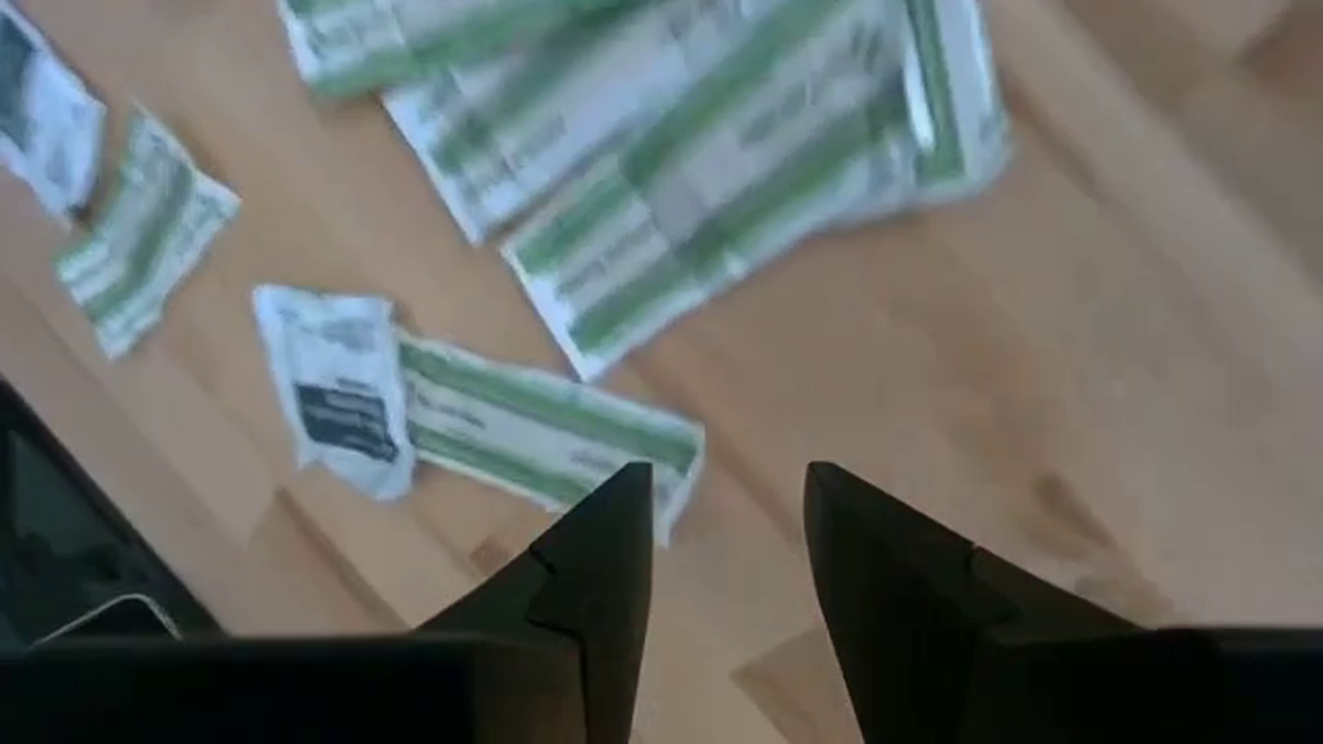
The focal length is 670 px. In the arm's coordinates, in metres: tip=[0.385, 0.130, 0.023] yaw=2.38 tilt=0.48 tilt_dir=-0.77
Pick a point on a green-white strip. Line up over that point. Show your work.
Green-white strip: pixel (550, 422)
Where the gripper would land: (787, 428)
Error right in the picture: about -0.054 m
Error up in the picture: about -0.009 m
Picture right, in the arm's axes = (cos(yaw), sin(yaw)) = (cos(2.38), sin(2.38)) = (-0.724, 0.690)
Picture up, in the arm's axes = (-sin(yaw), cos(yaw)) = (-0.690, -0.724)
Move = error right * picture right + error up * picture up = -0.054 * (-0.724, 0.690) + (-0.009) * (-0.690, -0.724) = (0.045, -0.031) m
New position = tip + move = (0.385, 0.130) + (0.045, -0.031) = (0.430, 0.099) m
Length of the move = sqrt(0.045^2 + (-0.031)^2) = 0.055 m
Lined up to begin with (within 0.02 m)? 0.055 >= 0.02, so no
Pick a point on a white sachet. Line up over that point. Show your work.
White sachet: pixel (340, 404)
Where the gripper would land: (787, 428)
Error right in the picture: about -0.121 m
Error up in the picture: about -0.016 m, after correcting for the viewing angle (in raw pixels, the point is above the landing spot)
Picture right, in the arm's axes = (cos(yaw), sin(yaw)) = (cos(2.38), sin(2.38)) = (-0.724, 0.690)
Picture up, in the arm's axes = (-sin(yaw), cos(yaw)) = (-0.690, -0.724)
Move = error right * picture right + error up * picture up = -0.121 * (-0.724, 0.690) + (-0.016) * (-0.690, -0.724) = (0.099, -0.072) m
New position = tip + move = (0.385, 0.130) + (0.099, -0.072) = (0.484, 0.058) m
Length of the move = sqrt(0.099^2 + (-0.072)^2) = 0.122 m
Lined up to begin with (within 0.02 m)? 0.122 >= 0.02, so no
